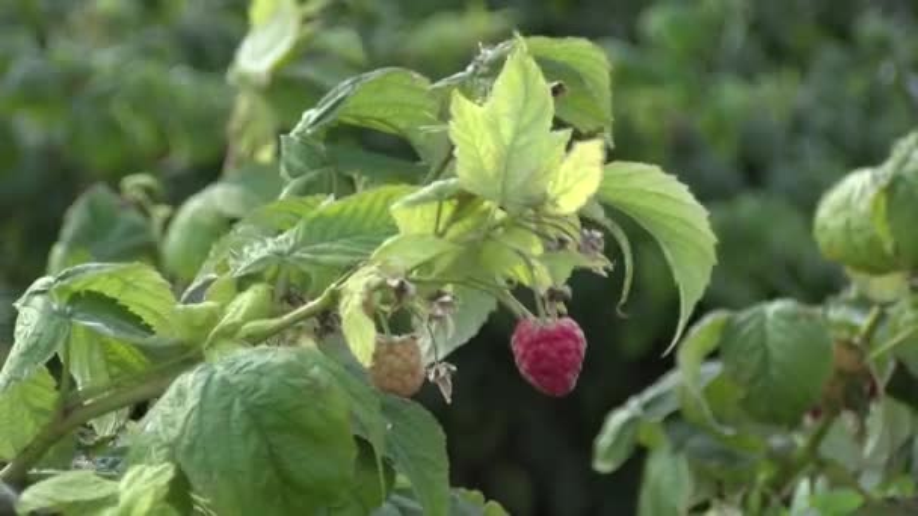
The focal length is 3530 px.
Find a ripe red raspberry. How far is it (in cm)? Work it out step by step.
Location: (548, 353)
Opposite edges: (530, 319), (568, 391)
Size in the image = √((568 − 530)² + (391 − 319)²) = 81 px
True size ≈ 2.3 cm
Distance = focal length × true size ÷ size in the image = 3530 × 2.3 ÷ 81 = 100.2 cm
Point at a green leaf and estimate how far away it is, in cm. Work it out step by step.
Location: (666, 225)
Opposite edges: (627, 162), (704, 290)
Size in the image = √((704 − 627)² + (290 − 162)²) = 149 px
True size ≈ 4.2 cm
Distance = focal length × true size ÷ size in the image = 3530 × 4.2 ÷ 149 = 99.5 cm
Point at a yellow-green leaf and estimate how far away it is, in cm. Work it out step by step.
Location: (577, 177)
Opposite edges: (557, 211), (598, 141)
Size in the image = √((598 − 557)² + (211 − 141)²) = 81 px
True size ≈ 2.2 cm
Distance = focal length × true size ÷ size in the image = 3530 × 2.2 ÷ 81 = 95.9 cm
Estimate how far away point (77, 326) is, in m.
0.985
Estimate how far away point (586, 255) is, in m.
0.967
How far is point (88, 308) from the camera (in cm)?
97.5
